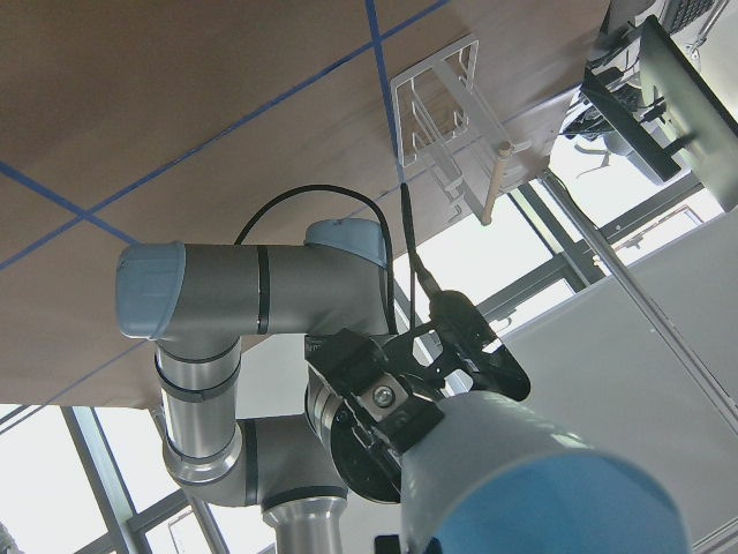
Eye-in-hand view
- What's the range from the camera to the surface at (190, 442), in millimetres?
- From the lens, the surface at (190, 442) is about 522 mm away.
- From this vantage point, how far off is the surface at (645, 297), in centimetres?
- The camera is separated from the surface at (645, 297) by 126.8 cm.
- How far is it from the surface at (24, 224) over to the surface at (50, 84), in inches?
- The segment joining the surface at (24, 224) and the surface at (50, 84) has a length of 7.6 in.
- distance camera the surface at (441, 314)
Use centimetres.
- The camera is separated from the surface at (441, 314) by 36.1 cm.
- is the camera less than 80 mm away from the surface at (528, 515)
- No.
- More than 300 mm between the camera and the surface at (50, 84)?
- Yes.
